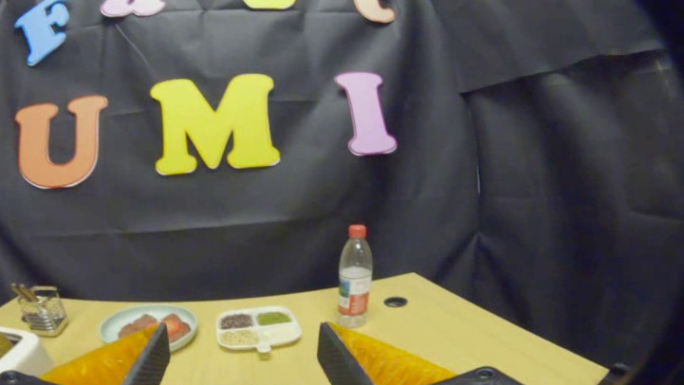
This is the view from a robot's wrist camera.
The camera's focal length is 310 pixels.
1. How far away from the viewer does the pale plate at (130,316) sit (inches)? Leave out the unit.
19.1
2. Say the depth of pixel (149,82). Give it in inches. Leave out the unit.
27.5
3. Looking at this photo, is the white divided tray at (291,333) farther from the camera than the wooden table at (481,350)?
Yes
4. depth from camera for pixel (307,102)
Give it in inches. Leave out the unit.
35.2
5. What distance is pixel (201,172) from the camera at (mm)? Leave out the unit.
775
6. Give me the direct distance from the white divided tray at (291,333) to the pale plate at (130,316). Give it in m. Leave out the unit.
0.353
